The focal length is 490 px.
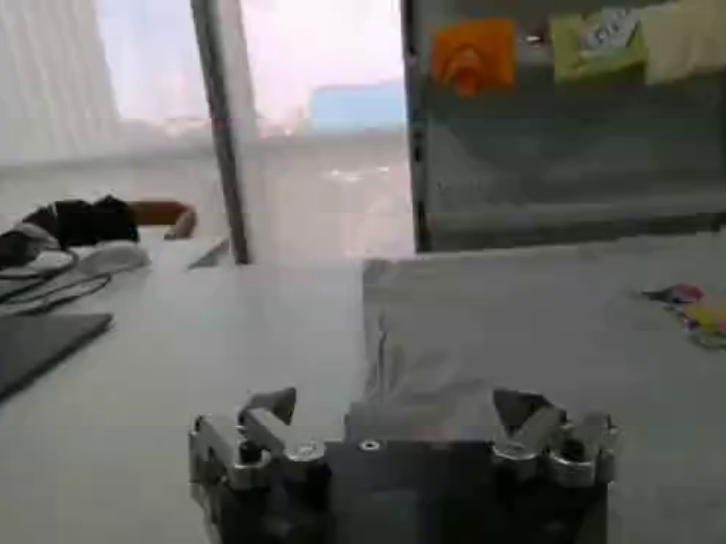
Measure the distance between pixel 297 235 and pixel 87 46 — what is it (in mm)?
1046

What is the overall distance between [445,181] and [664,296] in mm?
1145

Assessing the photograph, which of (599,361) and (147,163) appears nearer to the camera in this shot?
(599,361)

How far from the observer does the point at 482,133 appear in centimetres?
150.5

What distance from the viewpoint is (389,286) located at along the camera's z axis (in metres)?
0.558

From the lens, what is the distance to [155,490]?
0.882ft

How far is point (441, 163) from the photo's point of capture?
1.547m

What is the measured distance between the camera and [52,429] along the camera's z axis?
1.107 feet

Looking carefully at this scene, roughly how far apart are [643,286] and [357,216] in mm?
1435

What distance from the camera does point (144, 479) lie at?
0.278 meters

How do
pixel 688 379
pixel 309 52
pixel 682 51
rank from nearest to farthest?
1. pixel 688 379
2. pixel 682 51
3. pixel 309 52

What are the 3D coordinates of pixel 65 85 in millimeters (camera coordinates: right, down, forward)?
(-1142, -718, 1876)

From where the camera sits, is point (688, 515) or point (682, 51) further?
point (682, 51)

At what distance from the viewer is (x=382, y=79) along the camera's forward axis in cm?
171.6

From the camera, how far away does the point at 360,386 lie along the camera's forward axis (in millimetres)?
354

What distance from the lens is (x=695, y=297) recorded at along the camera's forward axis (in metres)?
0.447

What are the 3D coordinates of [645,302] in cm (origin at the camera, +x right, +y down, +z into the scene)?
(26.1, 2.8, 44.6)

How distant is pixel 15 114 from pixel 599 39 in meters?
2.087

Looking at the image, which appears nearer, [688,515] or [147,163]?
[688,515]

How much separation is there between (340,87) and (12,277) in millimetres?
1288

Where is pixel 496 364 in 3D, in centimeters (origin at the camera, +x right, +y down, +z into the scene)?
(10.0, 7.0, 36.7)

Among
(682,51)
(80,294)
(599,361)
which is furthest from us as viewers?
(682,51)

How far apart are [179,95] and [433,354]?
1776 mm
